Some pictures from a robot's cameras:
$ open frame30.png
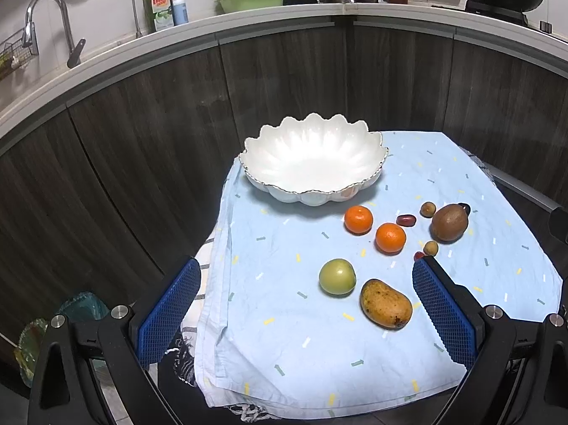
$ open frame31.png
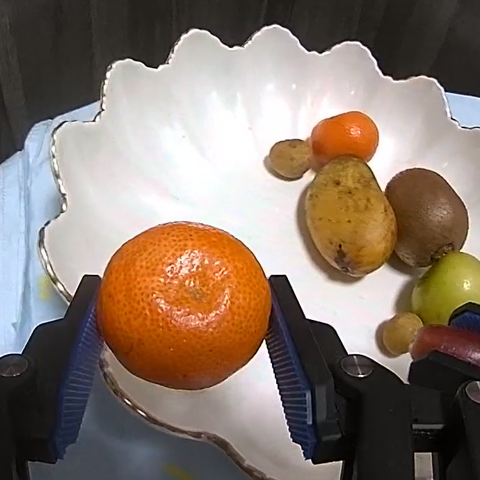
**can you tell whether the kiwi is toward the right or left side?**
right

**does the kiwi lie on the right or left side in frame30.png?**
right

